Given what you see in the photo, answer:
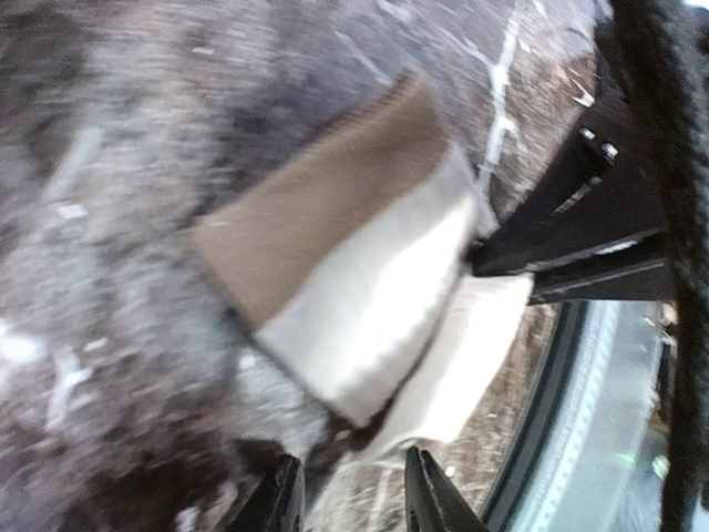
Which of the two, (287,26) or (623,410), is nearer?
(287,26)

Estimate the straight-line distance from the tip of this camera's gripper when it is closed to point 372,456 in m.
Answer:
0.02

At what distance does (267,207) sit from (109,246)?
0.127ft

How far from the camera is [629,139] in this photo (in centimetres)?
8.8

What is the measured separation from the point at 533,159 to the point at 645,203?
0.12m

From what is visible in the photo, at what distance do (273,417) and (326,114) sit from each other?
0.279 ft

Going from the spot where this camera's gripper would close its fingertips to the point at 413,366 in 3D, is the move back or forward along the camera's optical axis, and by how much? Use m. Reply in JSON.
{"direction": "forward", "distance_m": 0.025}

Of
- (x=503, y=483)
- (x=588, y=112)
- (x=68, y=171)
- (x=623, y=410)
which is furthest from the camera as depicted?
(x=623, y=410)

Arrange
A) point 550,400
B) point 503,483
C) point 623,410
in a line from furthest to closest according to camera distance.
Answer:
point 623,410 → point 550,400 → point 503,483

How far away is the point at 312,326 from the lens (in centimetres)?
10.0

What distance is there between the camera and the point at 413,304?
11.6cm

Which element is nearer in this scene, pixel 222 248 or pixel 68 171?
pixel 68 171

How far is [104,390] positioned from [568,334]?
0.788ft

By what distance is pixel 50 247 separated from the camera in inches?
2.48

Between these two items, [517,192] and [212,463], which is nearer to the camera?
[212,463]

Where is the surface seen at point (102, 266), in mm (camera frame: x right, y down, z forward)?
(-52, 0, 70)

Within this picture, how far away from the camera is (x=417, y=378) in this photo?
11.1cm

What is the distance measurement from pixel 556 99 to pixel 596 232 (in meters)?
0.18

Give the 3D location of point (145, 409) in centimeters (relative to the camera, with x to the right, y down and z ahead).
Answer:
(-4.5, 3.2, 7.4)

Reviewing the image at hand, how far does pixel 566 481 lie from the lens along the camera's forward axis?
220 millimetres

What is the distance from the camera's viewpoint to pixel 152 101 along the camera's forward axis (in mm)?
75

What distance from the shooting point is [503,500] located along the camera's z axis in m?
0.17

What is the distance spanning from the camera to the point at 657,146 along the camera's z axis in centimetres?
6.9

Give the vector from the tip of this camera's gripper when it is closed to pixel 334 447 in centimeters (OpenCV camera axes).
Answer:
(-0.5, 0.1, 1.4)

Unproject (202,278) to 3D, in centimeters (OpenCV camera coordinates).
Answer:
(-3.3, 0.3, 8.4)

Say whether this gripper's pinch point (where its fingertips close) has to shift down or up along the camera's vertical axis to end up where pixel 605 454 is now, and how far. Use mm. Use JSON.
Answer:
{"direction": "down", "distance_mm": 136}

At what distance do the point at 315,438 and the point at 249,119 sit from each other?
89 mm
